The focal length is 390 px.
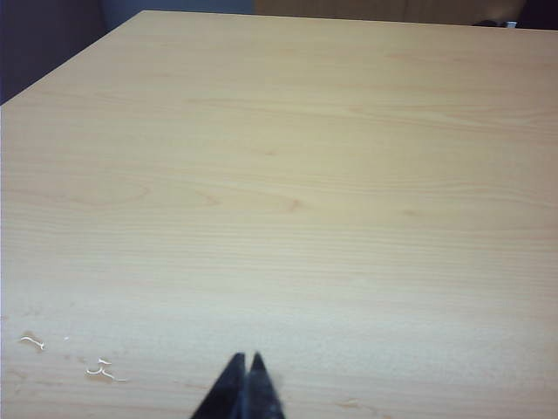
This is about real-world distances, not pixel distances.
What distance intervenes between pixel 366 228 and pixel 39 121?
0.376 m

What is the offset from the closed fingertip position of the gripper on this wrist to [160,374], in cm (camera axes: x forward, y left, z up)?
(12.2, 5.9, -5.1)

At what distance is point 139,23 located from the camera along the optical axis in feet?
2.484

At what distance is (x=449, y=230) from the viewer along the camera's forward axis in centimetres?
31.3

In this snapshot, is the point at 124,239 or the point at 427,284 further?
the point at 124,239

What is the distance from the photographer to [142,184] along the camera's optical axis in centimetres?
35.3

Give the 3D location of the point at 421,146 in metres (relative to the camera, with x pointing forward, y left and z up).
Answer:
(0.416, -0.142, 0.067)

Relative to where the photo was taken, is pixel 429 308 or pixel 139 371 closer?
pixel 139 371

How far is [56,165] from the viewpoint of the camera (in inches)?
14.73

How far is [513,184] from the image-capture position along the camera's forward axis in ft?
1.193

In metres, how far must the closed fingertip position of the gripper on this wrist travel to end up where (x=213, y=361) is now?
0.140

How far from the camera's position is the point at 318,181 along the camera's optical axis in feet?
1.187

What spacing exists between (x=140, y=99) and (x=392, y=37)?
47.0 centimetres

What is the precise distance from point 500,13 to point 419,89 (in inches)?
45.76

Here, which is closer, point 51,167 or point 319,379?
point 319,379

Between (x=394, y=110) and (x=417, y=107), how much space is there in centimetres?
3.0

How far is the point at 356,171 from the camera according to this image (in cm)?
37.6

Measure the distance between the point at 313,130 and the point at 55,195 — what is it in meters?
0.259

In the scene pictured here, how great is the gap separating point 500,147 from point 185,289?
0.349 metres

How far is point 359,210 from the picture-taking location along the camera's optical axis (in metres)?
0.329

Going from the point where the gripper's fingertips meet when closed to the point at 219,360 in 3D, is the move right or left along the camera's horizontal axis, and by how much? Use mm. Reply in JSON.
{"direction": "left", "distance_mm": 28}

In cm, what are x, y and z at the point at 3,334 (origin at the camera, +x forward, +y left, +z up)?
(23.4, 16.7, -7.3)

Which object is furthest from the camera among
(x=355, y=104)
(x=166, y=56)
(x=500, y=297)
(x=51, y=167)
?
(x=166, y=56)

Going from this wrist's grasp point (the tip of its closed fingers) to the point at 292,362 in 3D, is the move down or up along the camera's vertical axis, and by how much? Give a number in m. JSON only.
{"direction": "down", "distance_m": 0.048}

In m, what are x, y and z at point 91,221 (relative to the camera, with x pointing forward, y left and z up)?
(0.313, 0.154, -0.008)

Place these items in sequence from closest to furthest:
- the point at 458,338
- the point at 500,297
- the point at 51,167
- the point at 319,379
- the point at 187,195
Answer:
the point at 319,379, the point at 458,338, the point at 500,297, the point at 187,195, the point at 51,167

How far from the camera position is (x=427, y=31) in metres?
0.756
